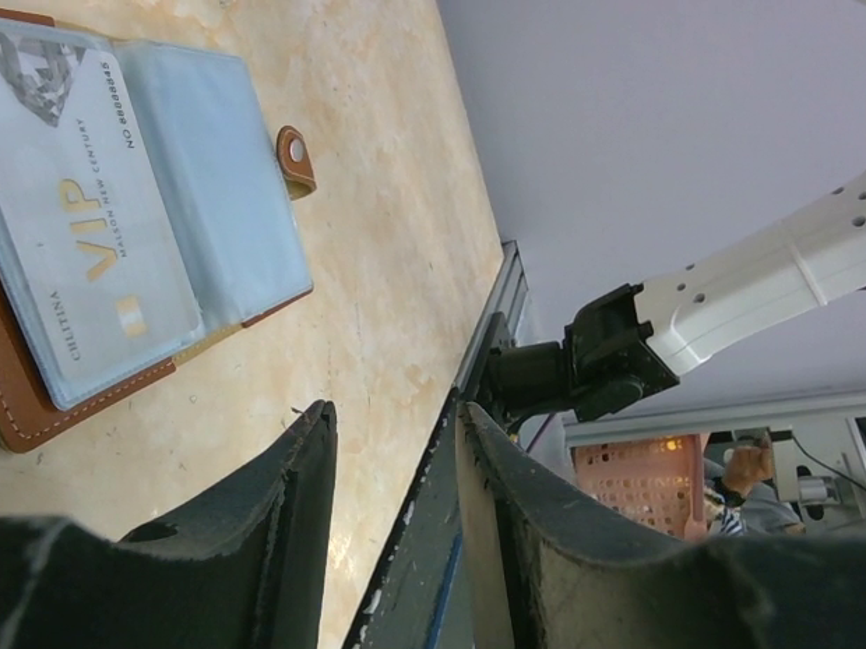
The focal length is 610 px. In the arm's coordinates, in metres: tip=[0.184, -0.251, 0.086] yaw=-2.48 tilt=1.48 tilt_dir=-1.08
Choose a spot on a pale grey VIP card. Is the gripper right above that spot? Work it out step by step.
Pale grey VIP card: at (24, 84)
Spot straight below the gripper: (159, 458)
Offset right in the image ~ -0.079 m
Offset up in the image ~ 0.069 m
Image right, in the arm's axes = (cos(yaw), sin(yaw)) = (cos(-2.48), sin(-2.48)) = (-0.789, -0.614)
Image up, in the arm's axes = (-sin(yaw), cos(yaw)) = (0.614, -0.789)
Move = offset right * image right + offset up * image up = -0.079 * (-0.789, -0.614) + 0.069 * (0.614, -0.789) = (0.105, -0.006) m
Target = tip + move = (0.184, -0.251) + (0.105, -0.006) = (0.289, -0.257) m
Length of the move = sqrt(0.105**2 + (-0.006)**2) = 0.105 m
Lined up (within 0.02 m)? 0.105 >= 0.02, so no
